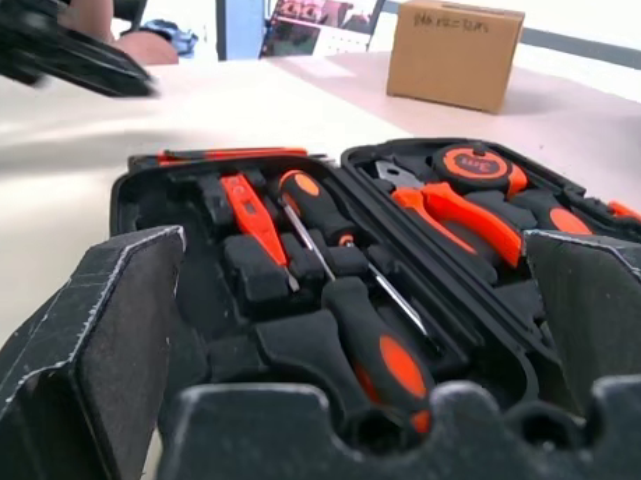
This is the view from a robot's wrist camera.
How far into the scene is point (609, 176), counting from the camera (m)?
0.486
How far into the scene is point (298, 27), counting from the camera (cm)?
115.6
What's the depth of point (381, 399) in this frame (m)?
0.203
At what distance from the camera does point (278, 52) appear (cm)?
117.1
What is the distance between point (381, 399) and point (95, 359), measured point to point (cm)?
15.6
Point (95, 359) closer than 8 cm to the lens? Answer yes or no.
Yes
